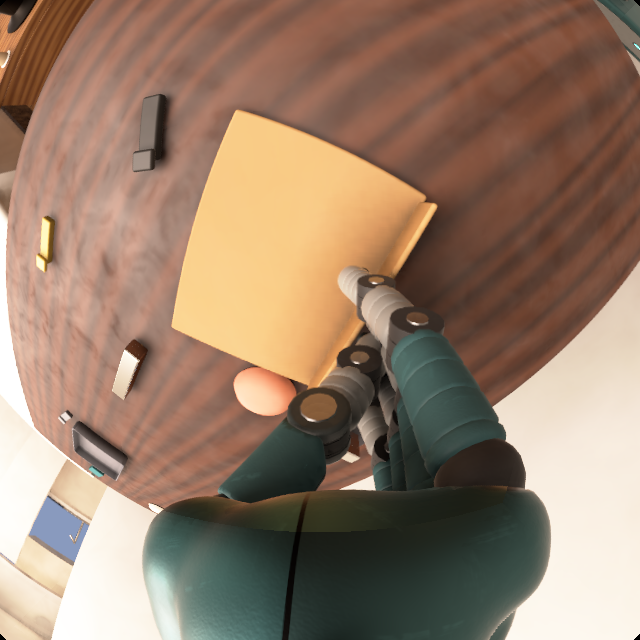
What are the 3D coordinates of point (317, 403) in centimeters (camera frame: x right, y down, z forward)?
(-0.1, 3.0, 9.3)

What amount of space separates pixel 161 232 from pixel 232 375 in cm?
12.7

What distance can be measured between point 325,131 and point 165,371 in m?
0.231

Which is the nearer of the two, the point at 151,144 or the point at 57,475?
the point at 151,144

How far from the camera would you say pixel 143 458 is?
1.072 feet

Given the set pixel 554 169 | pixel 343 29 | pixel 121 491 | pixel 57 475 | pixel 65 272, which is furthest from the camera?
pixel 57 475

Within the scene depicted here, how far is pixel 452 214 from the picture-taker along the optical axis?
0.470 ft

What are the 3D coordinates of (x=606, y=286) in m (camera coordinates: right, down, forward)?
(0.275, -0.032, 0.153)

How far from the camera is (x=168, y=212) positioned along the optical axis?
148mm

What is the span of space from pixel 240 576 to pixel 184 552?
0.016 metres

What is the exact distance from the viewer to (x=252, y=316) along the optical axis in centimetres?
17.9

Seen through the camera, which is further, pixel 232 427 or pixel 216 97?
pixel 232 427

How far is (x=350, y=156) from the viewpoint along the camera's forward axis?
12.6 cm

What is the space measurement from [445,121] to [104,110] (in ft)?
0.749

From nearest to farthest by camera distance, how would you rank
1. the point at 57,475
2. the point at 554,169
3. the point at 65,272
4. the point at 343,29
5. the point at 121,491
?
the point at 343,29 < the point at 554,169 < the point at 65,272 < the point at 121,491 < the point at 57,475

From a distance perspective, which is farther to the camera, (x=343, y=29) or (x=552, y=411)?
(x=552, y=411)

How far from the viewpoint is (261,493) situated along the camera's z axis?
6.3 centimetres

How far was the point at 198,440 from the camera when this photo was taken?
0.274m

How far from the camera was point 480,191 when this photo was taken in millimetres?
134

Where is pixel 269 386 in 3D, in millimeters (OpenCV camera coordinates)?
(-39, 51, 202)

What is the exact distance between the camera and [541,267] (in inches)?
6.05

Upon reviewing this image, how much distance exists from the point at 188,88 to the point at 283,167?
0.086 metres

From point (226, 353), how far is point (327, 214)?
0.131 m
